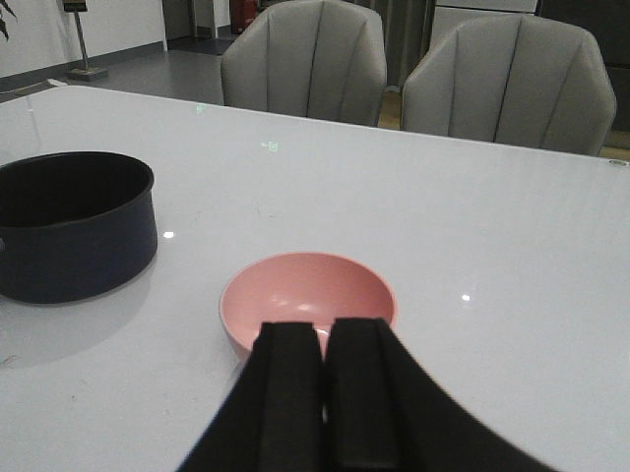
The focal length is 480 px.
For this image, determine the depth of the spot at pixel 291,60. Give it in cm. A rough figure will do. 139 cm
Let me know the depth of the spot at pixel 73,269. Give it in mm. 426 mm
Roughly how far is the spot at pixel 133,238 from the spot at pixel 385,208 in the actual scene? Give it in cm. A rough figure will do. 31 cm
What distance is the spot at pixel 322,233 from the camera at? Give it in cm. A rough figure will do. 56 cm
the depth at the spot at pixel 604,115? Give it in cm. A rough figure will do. 105 cm
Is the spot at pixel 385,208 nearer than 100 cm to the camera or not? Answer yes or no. yes
